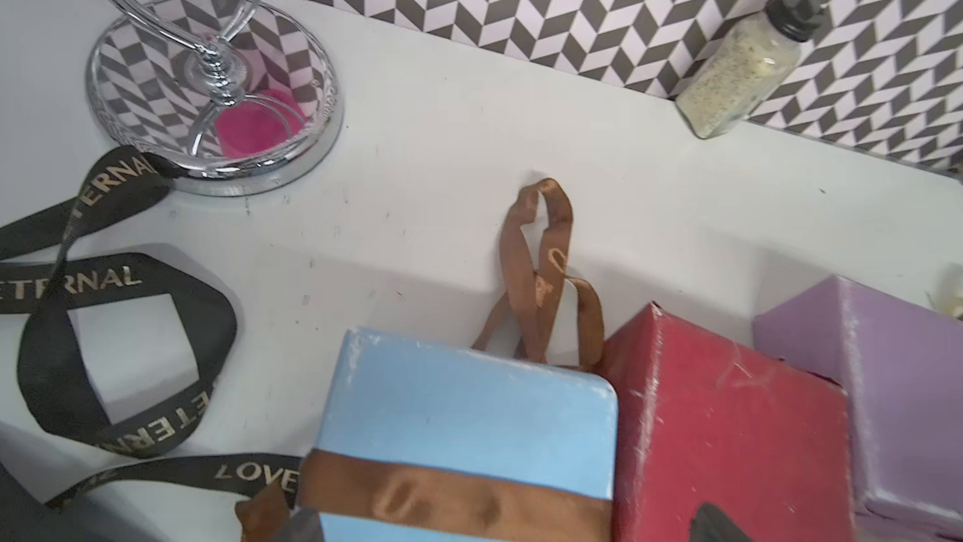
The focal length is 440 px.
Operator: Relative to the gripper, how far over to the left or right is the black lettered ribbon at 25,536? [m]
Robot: left by 0.206 m
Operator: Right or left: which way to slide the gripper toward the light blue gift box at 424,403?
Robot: left
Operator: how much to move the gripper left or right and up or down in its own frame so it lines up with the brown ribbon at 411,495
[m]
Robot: left by 0.025 m, down by 0.076 m
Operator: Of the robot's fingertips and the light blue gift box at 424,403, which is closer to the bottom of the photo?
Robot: the robot's fingertips
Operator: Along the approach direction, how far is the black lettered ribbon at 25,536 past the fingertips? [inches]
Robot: 2.5 in
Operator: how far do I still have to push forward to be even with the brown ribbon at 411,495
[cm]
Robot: 5.8 cm
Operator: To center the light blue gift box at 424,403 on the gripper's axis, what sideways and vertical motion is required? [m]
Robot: left by 0.021 m, down by 0.055 m
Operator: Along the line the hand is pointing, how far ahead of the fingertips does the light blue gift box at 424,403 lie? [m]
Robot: 0.085 m
